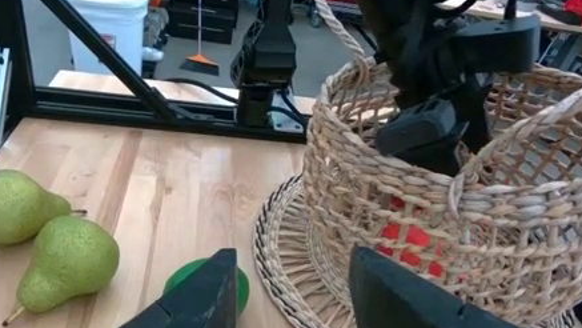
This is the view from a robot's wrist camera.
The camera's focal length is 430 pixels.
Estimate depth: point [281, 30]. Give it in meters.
It's about 0.623 m away.

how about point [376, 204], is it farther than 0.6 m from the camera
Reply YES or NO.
NO

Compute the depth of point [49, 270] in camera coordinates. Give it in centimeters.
35.1 cm or so.

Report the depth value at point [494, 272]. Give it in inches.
That's 13.5 in.

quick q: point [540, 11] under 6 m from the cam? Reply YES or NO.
YES

